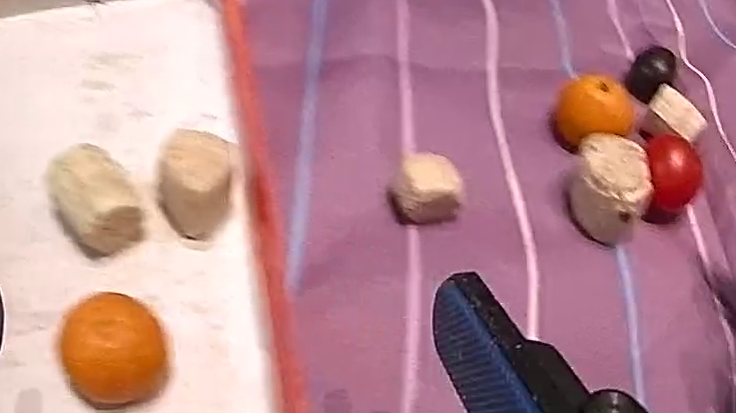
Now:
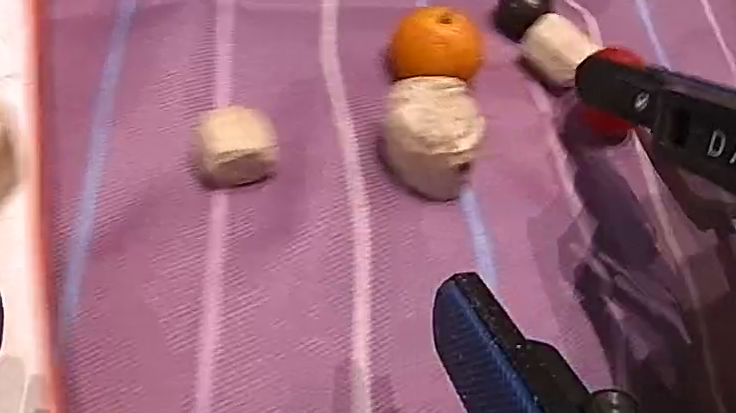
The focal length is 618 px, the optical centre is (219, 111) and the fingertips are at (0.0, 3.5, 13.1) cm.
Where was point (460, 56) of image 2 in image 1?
[615, 119]
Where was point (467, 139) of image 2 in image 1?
[637, 191]
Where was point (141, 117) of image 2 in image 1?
[338, 159]
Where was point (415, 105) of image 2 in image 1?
[600, 154]
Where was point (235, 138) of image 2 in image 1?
[434, 180]
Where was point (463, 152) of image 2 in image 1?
[629, 202]
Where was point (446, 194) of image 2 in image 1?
[612, 240]
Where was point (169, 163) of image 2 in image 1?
[368, 202]
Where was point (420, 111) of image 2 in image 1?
[602, 160]
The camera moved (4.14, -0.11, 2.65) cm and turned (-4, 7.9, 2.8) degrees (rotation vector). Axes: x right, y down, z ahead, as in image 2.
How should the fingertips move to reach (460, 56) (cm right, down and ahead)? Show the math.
Same point in image 1: (615, 119)
Lens distortion: too large to triangulate
Depth by eye ≈ 20.9 cm
Right of the camera ≈ 8.6 cm
Down from the camera ≈ -2.0 cm
From the fingertips = (right, down, depth) − fingertips = (8.6, -2.0, 20.9) − (0.0, 3.5, 13.1) = (8.6, -5.5, 7.8) cm
If I closed now, would that point be between the fingertips? no
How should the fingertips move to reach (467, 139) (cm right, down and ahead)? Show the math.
Same point in image 1: (637, 191)
Lens distortion: too large to triangulate
Depth by eye ≈ 18.2 cm
Right of the camera ≈ 7.8 cm
Down from the camera ≈ 0.9 cm
From the fingertips = (right, down, depth) − fingertips = (7.8, 0.9, 18.2) − (0.0, 3.5, 13.1) = (7.8, -2.6, 5.1) cm
If I closed now, would that point be between the fingertips? no
